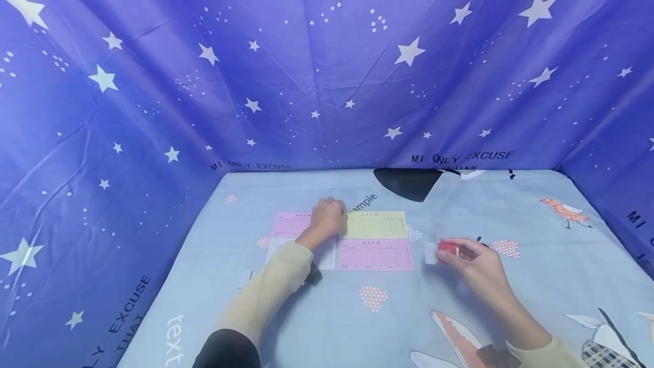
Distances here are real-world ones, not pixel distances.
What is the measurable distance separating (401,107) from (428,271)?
1.305ft

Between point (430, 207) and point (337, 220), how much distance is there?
0.255 meters

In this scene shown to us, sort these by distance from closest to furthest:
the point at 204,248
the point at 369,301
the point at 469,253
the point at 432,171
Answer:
the point at 469,253, the point at 369,301, the point at 204,248, the point at 432,171

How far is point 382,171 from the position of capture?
2.350 ft

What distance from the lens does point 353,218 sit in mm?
622

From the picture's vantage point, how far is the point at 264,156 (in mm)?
714

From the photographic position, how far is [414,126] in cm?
57.9

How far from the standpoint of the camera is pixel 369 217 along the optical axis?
24.40 inches

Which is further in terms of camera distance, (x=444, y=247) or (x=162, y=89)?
(x=162, y=89)

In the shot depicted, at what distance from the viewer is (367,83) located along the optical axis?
462 millimetres

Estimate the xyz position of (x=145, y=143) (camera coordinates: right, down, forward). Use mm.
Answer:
(-397, -101, 529)

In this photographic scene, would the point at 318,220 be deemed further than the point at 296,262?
Yes

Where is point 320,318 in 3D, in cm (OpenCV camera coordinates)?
(-0.7, 29.9, 47.7)

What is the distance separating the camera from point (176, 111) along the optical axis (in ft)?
1.931

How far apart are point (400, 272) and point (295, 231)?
27.4 centimetres

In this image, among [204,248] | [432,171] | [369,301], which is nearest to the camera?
[369,301]

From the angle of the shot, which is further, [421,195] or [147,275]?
[421,195]

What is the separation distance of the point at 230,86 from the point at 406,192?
0.529 metres

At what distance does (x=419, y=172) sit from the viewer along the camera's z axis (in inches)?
27.44

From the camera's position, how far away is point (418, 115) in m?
0.549

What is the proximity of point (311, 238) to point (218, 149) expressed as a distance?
438 mm

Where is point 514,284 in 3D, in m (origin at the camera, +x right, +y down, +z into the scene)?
(0.377, 0.220, 0.469)

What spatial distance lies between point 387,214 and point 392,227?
0.137 feet
